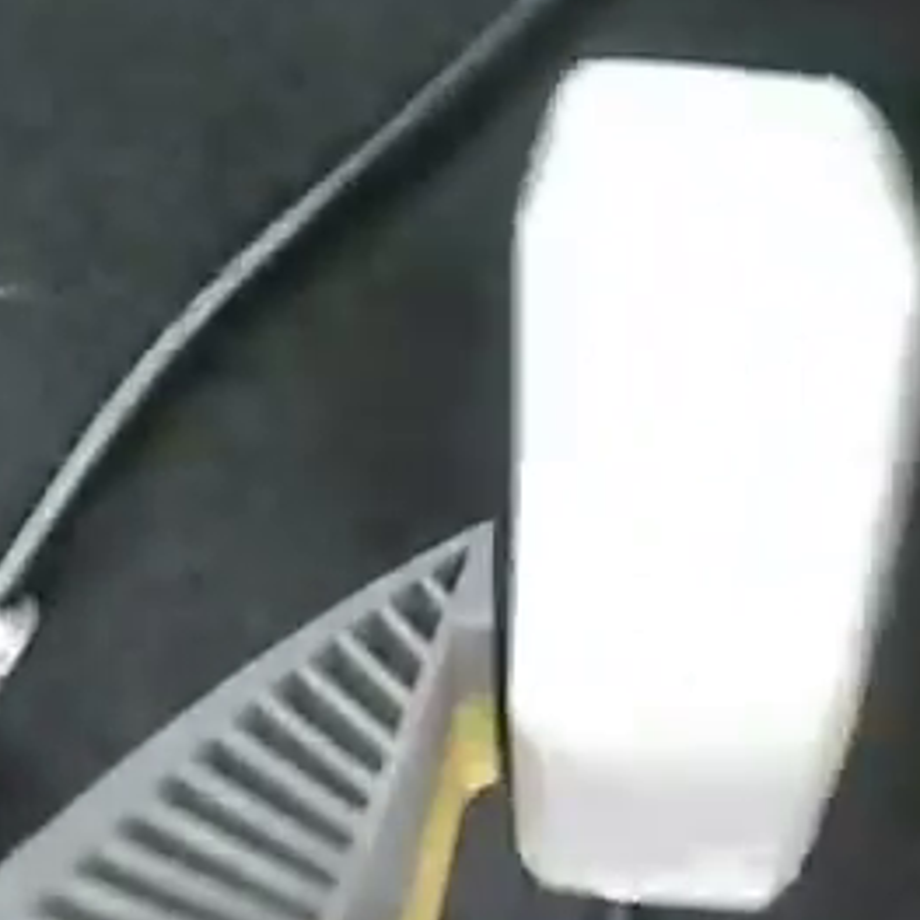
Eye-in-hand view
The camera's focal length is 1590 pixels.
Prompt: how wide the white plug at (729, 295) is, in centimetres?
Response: Just about 2.2 centimetres.

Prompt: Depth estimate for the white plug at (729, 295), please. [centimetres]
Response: Depth: 8.3 centimetres.

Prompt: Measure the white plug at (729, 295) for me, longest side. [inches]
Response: Somewhere around 2.3 inches.

